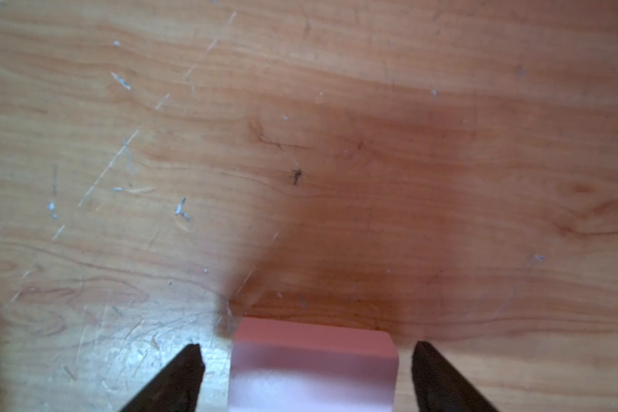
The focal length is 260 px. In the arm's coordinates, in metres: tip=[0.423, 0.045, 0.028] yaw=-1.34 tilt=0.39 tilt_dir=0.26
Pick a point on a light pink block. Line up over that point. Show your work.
Light pink block: pixel (311, 380)
Spot straight below the gripper: (310, 359)
Offset right in the picture ≈ 0.001 m
Offset up in the picture ≈ 0.000 m
Picture right, in the arm's axes = (cos(yaw), sin(yaw)) = (cos(-1.34), sin(-1.34)) = (0.229, -0.973)
Picture up, in the arm's axes = (-sin(yaw), cos(yaw)) = (0.973, 0.229)
Move = offset right × picture right + offset up × picture up = 0.001 × (0.229, -0.973) + 0.000 × (0.973, 0.229) = (0.000, -0.001) m
Target = tip + move = (0.423, 0.045) + (0.000, -0.001) = (0.423, 0.044) m
Length of the move = √(0.000² + (-0.001)²) = 0.001 m
Lined up already (within 0.02 m)? 0.001 < 0.02, so yes
